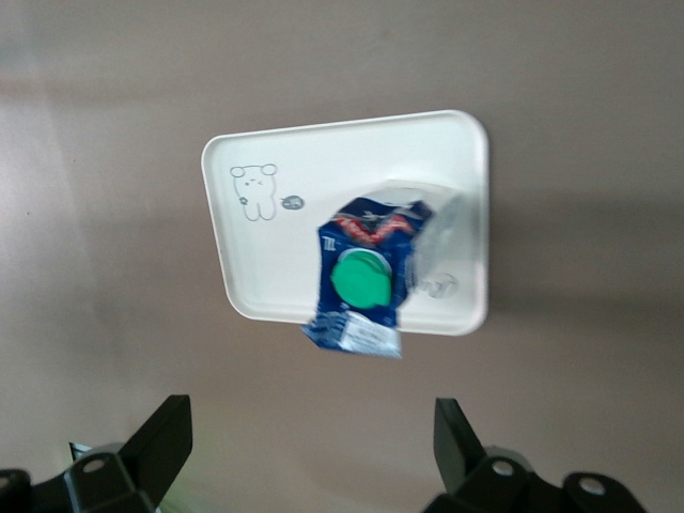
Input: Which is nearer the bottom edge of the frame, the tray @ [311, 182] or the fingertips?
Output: the fingertips
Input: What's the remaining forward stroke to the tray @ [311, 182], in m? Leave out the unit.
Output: 0.292
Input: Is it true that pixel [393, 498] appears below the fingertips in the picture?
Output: yes
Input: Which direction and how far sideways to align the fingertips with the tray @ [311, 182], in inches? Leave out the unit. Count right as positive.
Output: -0.8
